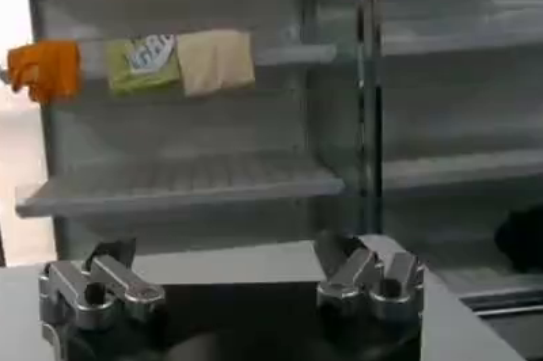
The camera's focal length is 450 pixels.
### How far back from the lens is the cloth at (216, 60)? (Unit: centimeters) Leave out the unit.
117.3

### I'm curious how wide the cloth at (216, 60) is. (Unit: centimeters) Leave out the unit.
18.4

